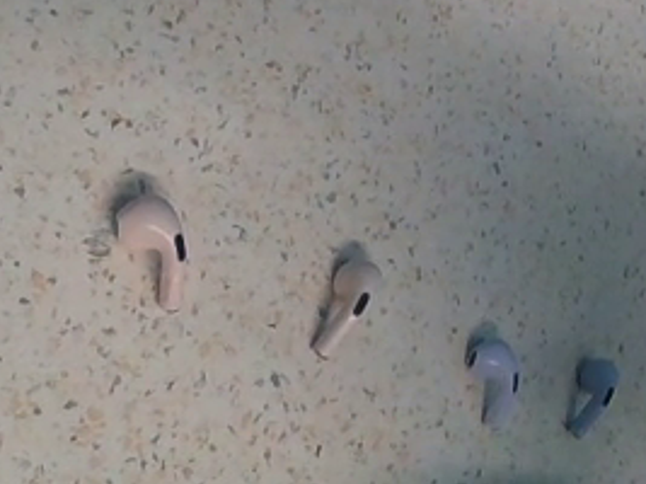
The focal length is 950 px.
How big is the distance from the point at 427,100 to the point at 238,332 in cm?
10.9

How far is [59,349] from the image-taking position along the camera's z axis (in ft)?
0.77

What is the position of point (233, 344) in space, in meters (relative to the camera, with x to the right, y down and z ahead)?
(-0.026, 0.029, 0.274)

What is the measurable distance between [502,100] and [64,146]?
181 mm

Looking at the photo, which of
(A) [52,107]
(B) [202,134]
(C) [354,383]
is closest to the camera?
(A) [52,107]

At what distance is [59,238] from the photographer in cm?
23.4

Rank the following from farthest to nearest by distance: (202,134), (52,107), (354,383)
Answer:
(354,383), (202,134), (52,107)

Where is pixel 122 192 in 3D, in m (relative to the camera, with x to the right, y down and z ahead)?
(-0.053, -0.013, 0.246)

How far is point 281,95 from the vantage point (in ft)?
0.92

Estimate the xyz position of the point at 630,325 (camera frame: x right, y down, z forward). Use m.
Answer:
(0.130, 0.034, 0.418)

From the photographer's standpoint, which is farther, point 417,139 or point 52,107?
point 417,139

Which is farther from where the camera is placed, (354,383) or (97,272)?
(354,383)

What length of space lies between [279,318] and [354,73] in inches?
3.22

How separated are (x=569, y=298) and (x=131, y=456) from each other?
7.99 inches

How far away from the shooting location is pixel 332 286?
29.9 cm

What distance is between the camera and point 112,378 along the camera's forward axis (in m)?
0.25

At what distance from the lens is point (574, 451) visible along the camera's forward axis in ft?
1.28

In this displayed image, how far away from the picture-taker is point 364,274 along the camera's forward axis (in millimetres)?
293

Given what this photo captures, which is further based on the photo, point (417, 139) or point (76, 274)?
point (417, 139)

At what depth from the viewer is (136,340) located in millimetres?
251

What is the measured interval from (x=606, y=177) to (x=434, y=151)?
0.355 ft

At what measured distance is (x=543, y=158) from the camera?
372 mm

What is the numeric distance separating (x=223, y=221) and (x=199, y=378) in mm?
44
